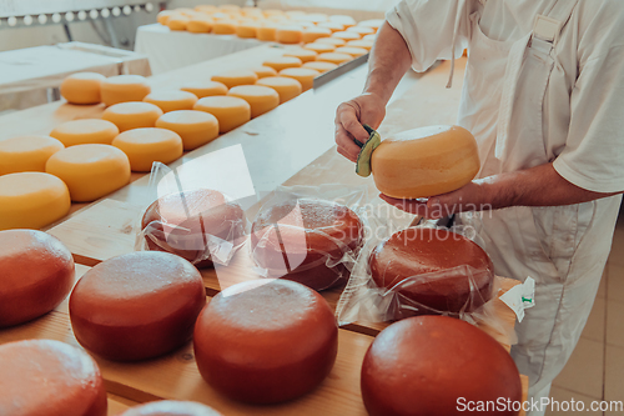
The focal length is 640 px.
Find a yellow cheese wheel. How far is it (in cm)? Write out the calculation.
Location: (424, 161)
Edge pixels: (373, 173), (477, 151)
Apparent size = sqrt((477 - 373)**2 + (173 - 151)**2) = 106 px
Physical size ~ 20.5 cm
Distance = focal length * physical size / apparent size = 640 * 20.5 / 106 = 123.8 cm
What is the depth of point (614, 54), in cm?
128.4
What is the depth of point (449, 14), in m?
1.673
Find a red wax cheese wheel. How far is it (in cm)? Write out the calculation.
Location: (436, 369)
Edge pixels: (362, 370), (516, 367)
Apparent size = sqrt((516 - 362)**2 + (370 - 367)**2) = 154 px
Physical size ~ 22.0 cm
Distance = focal length * physical size / apparent size = 640 * 22.0 / 154 = 91.4 cm
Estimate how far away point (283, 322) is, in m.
0.960
